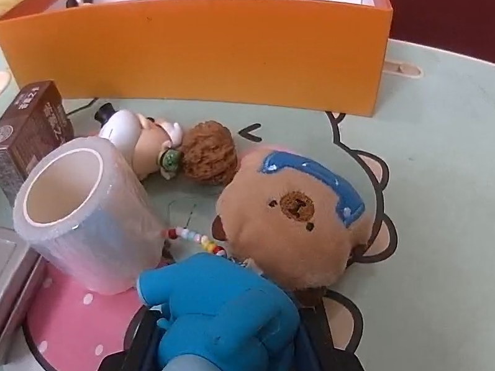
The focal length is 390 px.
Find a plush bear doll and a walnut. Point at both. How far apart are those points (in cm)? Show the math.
Plush bear doll: pixel (290, 233), depth ≈ 11.5 cm
Walnut: pixel (207, 153), depth ≈ 15.5 cm
Gap in the image plane ≈ 4.2 cm
Depth gap = 15.5 - 11.5 = 4.0 cm
Straight-line distance = √(gap in the image plane² + depth gap²) = √(4.2² + 4.0²) = 5.8 cm
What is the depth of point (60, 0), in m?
0.25
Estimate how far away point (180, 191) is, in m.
0.17
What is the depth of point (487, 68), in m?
0.24
